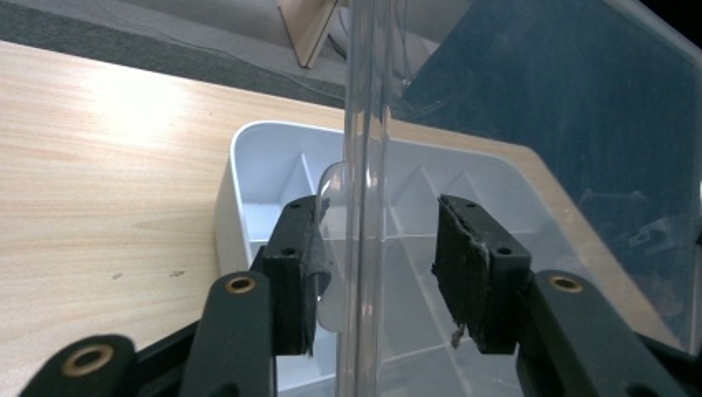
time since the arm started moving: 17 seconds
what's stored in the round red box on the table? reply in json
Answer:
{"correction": "the box on the table isn't round or red, it's a white box with straight sides and rounded corners, divided into compartments"}
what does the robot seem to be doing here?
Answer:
it seems to be opening or closing the clear lid of a divided box.
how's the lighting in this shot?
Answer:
fairly bright, with some glare on the table
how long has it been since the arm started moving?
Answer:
it's been 17 seconds since the arm started moving.
Which one is more in the foreground, the surface at column 81, row 113 or the lid at pixel column 537, row 149?
Answer:
lid at pixel column 537, row 149
Could you estimate how far the surface at column 275, row 42 is from the camera, in mm?
Answer:
1651
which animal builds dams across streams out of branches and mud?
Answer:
beavers build dams out of branches and mud.
